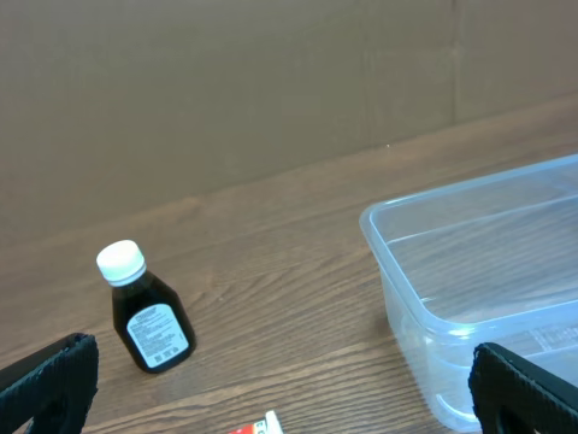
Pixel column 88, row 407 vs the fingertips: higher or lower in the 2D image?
lower
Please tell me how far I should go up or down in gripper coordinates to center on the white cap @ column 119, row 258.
down by 0.075 m
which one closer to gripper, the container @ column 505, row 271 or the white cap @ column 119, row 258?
the white cap
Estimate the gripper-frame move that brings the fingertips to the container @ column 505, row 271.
right by 0.190 m, down by 0.115 m and forward by 0.208 m
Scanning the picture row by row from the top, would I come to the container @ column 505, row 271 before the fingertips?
yes
